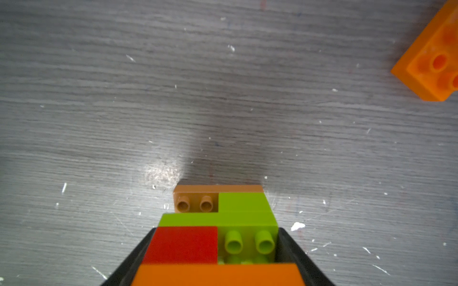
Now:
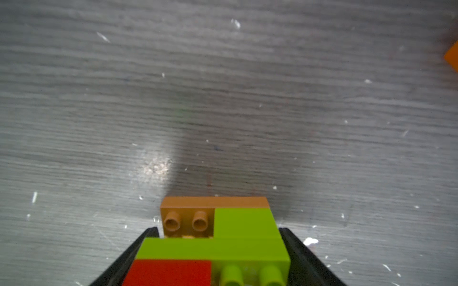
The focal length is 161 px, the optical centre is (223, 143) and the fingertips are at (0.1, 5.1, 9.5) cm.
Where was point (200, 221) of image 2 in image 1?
[206, 203]
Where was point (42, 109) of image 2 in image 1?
[78, 114]
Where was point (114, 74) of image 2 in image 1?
[137, 85]
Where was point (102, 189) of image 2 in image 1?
[122, 180]
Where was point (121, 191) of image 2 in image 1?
[138, 182]
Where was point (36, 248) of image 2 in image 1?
[61, 234]
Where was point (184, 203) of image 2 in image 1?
[192, 189]
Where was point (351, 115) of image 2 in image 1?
[323, 117]
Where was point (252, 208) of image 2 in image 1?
[249, 192]
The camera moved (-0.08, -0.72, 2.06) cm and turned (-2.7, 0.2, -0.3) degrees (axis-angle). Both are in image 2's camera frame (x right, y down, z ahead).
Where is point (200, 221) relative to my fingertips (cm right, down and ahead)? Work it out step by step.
In image 1: (206, 203)
Lens distortion: small
Corrected for the turn = (206, 203) rotated by (2.7, -0.2, 0.3) degrees = (205, 194)
Disparity in y = 194 - 221 = -27 px
Pixels from centre = 194 - 143 = 51 px
Depth = (focal length * move down - pixels from centre * move ahead) / disparity = (161 * (-0.72) - 51 * 2.06) / (-27) = (-115.92 - 105.06) / (-27) = -220.98 / (-27) = 8.2 cm
Right of the camera ≈ -1.2 cm
Down from the camera ≈ 3.7 cm
From the fingertips = (right, down, depth) - fingertips = (-1.2, 3.7, 8.2) - (0.1, 5.1, 9.5) = (-1.3, -1.4, -1.3) cm
If I closed now, would that point be between the fingertips? no
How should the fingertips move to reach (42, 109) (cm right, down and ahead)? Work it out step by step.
In image 1: (78, 114)
Lens distortion: small
Corrected for the turn = (78, 114) rotated by (2.7, -0.2, 0.3) degrees = (76, 105)
Disparity in x = 76 - 42 = 34 px
Pixels from centre = 76 - 223 = -147 px
Depth = (focal length * move right - pixels from centre * move ahead) / disparity = (161 * (-0.08) - (-147) * 2.06) / 34 = (-12.88 - (-302.82)) / 34 = 289.94 / 34 = 8.5 cm
Right of the camera = (x - centre x) * depth / focal length = (42 - 223) * 8.5 / 161 = -9.6 cm
Down from the camera = (y - centre y) * depth / focal length = (109 - 143) * 8.5 / 161 = -1.8 cm
From the fingertips = (right, down, depth) - fingertips = (-9.6, -1.8, 8.5) - (0.1, 5.1, 9.5) = (-9.7, -6.9, -1.0) cm
If I closed now, would that point be between the fingertips? no
